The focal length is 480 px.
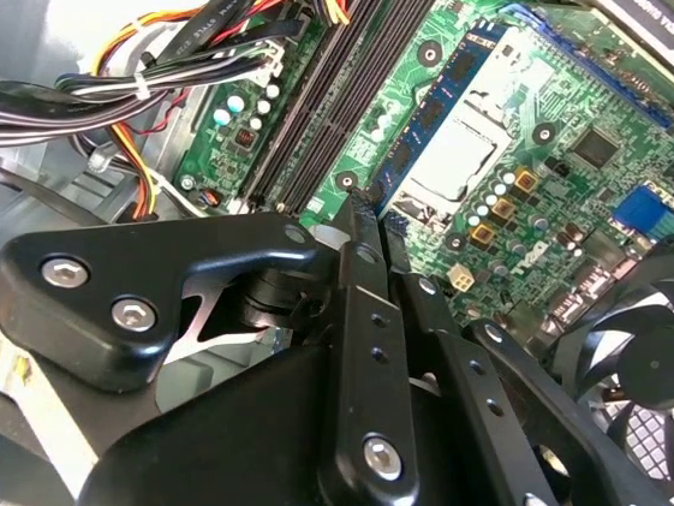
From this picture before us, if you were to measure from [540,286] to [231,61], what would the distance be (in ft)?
0.74

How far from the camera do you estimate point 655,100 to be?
20.6 cm

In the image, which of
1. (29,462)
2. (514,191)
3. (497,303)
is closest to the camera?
(29,462)

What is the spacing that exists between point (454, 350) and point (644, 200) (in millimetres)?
226

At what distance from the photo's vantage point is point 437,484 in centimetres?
7.1

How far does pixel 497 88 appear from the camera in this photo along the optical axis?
23.5 centimetres

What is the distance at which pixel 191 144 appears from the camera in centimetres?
24.5

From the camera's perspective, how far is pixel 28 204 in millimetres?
178

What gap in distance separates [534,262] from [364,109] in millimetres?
140

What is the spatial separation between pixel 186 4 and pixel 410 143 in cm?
13.4

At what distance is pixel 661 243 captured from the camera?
0.22 m

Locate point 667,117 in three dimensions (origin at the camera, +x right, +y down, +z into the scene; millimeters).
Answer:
(160, -66, 232)

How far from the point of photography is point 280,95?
0.747 ft

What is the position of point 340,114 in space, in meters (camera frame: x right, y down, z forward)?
(0.002, -0.068, 0.236)

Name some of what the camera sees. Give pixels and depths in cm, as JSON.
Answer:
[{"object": "black fan", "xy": [657, 369], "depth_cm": 20.2}, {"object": "processor", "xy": [469, 137], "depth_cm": 24.3}]

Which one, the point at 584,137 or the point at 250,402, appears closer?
the point at 250,402

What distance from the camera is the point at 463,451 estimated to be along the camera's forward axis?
0.08m
